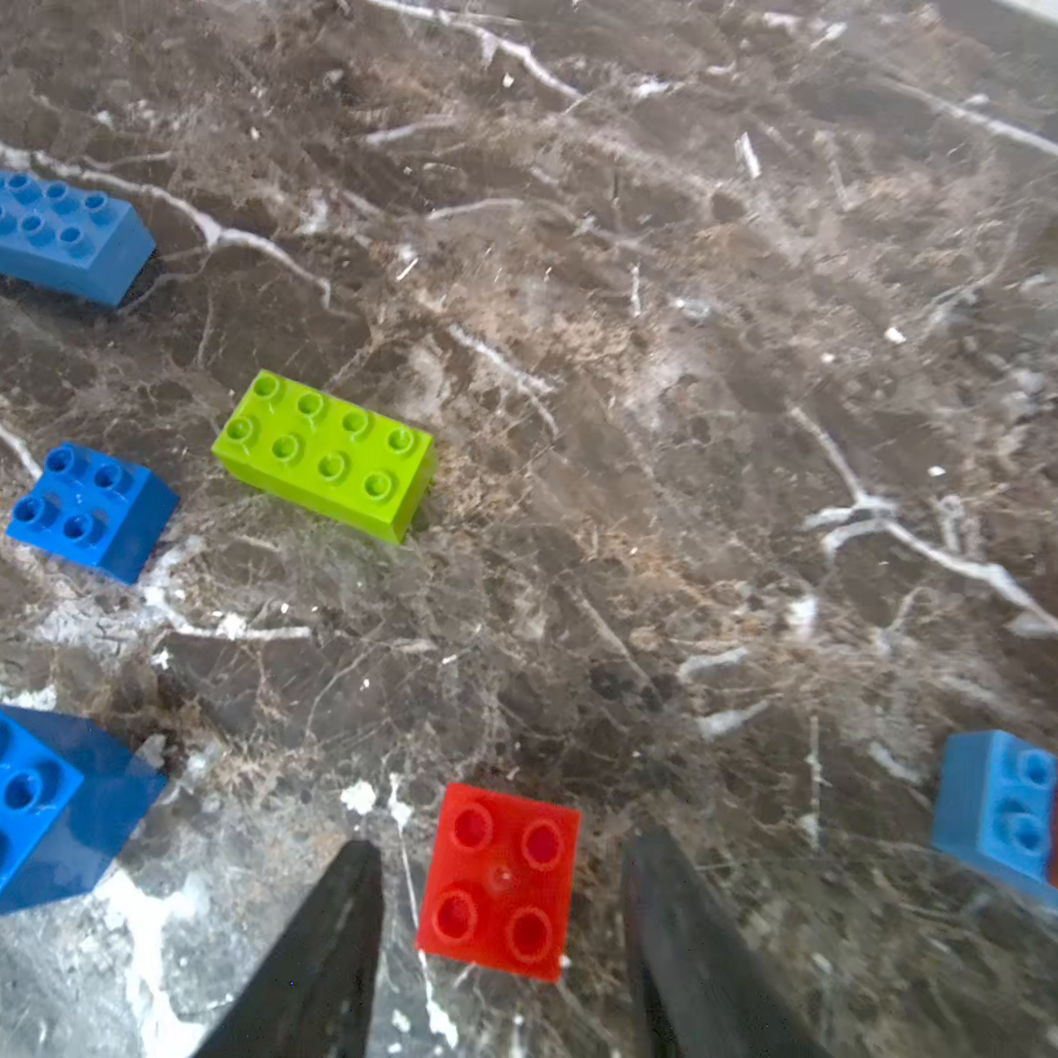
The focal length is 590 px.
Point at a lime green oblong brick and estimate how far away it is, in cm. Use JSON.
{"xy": [327, 452], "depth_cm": 18.6}
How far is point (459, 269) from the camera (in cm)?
24.4
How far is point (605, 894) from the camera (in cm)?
16.5
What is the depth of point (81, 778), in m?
0.137
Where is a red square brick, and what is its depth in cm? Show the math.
Position in the image: (500, 883)
Edge pixels: (429, 869), (570, 896)
Size in the image = √((570 - 429)² + (896 - 869)²) = 144 px
Real size ≈ 3.2 cm
Depth = focal length × real size / size in the image = 590 × 3.2 / 144 = 13.1 cm
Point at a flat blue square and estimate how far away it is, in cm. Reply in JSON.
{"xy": [89, 507], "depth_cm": 18.1}
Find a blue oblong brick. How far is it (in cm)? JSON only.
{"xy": [48, 234], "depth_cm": 21.8}
